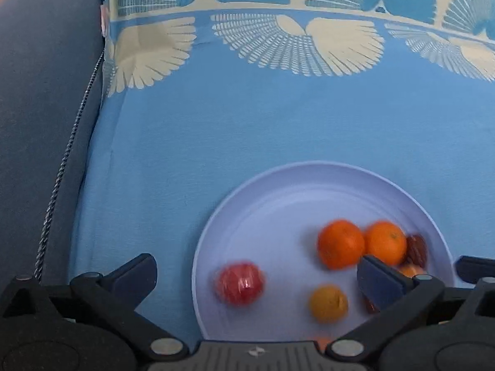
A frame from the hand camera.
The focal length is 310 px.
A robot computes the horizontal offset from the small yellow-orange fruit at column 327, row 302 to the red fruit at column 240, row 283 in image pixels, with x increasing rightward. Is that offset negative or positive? negative
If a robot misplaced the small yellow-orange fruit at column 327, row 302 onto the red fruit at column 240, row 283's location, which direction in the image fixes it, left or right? right
